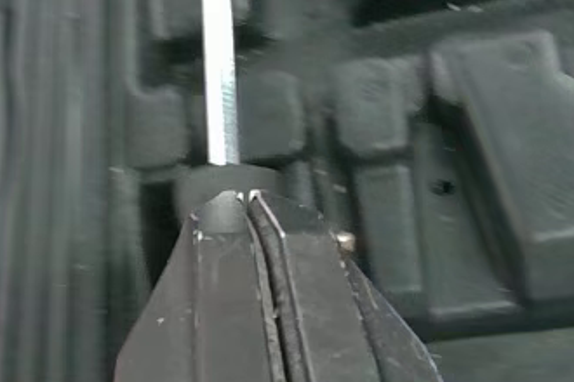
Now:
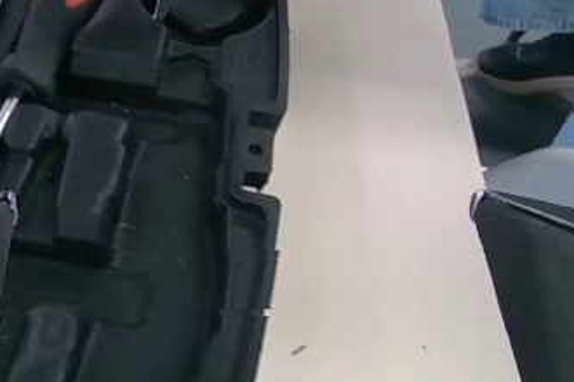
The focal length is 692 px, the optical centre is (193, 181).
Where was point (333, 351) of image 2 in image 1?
out of view
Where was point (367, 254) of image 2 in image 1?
out of view
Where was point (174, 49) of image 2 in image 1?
out of view
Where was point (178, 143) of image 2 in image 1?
out of view
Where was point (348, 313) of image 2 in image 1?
out of view
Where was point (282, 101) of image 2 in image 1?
out of view
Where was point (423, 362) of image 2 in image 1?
out of view
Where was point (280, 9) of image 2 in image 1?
out of view
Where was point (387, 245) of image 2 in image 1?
out of view
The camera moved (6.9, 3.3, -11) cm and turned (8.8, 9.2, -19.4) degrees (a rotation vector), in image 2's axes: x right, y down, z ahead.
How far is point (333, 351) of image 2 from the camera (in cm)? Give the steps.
In image 1: out of view, so can't triangulate
Estimated depth ~ 22.3 cm
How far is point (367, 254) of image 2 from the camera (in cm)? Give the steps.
In image 1: out of view, so can't triangulate
Estimated depth ~ 24.6 cm
